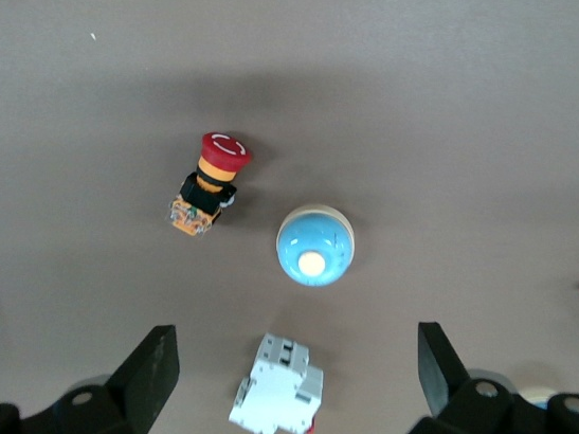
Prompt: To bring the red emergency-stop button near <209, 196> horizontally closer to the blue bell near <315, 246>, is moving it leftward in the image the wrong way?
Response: Yes

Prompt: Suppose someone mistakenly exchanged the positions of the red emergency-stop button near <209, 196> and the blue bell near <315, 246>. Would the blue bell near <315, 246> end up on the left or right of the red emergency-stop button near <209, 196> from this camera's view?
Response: Left

